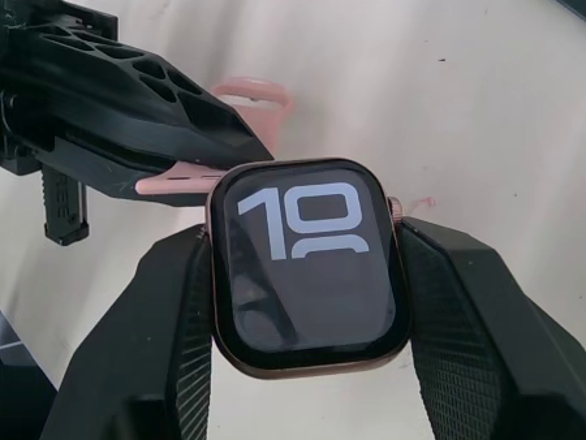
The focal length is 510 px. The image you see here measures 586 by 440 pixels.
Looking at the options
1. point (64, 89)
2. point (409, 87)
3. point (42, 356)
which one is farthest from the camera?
point (42, 356)

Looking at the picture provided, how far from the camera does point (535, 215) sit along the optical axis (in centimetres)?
14.5

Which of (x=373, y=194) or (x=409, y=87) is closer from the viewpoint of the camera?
(x=373, y=194)

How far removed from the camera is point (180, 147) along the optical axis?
0.116 meters

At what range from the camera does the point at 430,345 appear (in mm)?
85

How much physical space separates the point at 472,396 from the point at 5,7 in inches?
5.22

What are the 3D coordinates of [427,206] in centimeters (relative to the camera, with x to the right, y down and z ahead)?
(4.2, -0.4, 16.3)

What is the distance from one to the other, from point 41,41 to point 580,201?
14.4 cm

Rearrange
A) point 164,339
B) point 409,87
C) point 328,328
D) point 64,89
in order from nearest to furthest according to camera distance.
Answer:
point 164,339 < point 328,328 < point 64,89 < point 409,87

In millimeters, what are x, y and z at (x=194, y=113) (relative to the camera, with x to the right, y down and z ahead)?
(-24, -26, 122)

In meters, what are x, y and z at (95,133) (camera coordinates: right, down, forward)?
(-0.048, -0.021, 0.121)

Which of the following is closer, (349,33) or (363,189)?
(363,189)

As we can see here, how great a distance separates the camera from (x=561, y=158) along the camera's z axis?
14.2cm

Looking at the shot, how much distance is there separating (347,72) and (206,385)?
0.441 feet

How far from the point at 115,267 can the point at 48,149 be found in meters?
0.138

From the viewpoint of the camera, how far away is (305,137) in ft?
0.633

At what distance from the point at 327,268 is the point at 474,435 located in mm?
35

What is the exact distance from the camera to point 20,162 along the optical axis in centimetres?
14.1

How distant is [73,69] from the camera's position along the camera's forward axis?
119 millimetres

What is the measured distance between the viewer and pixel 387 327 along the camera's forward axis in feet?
0.295

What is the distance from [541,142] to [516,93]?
0.65 inches

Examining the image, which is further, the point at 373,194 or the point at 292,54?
the point at 292,54

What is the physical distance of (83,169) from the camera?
0.127 meters
